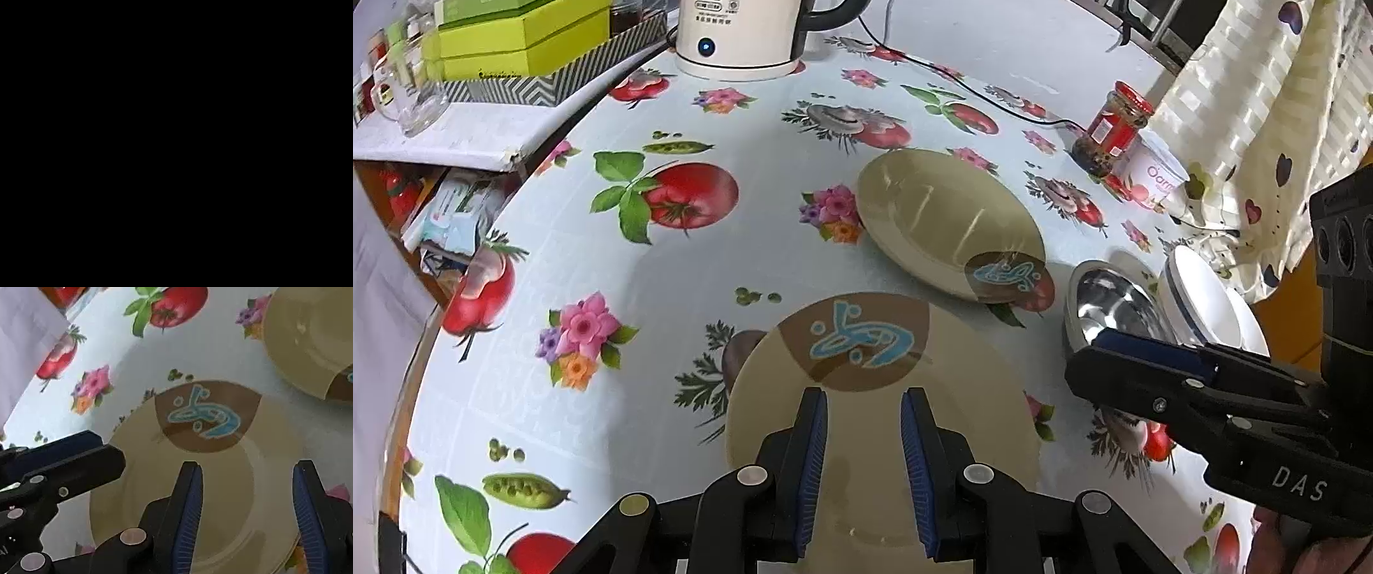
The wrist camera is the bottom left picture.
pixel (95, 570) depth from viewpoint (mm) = 75
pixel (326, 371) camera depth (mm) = 200
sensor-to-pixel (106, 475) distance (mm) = 171
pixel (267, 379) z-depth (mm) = 235
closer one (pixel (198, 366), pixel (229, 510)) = pixel (229, 510)
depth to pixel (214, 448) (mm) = 219
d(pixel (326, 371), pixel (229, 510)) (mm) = 108
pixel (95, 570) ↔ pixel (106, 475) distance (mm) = 98
